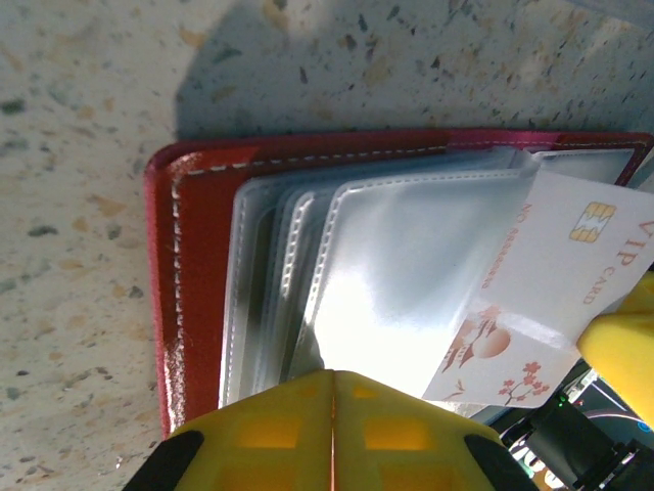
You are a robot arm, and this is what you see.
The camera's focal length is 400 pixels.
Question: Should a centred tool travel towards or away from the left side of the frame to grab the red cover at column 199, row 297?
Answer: towards

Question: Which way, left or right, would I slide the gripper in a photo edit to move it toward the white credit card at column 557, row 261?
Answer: right

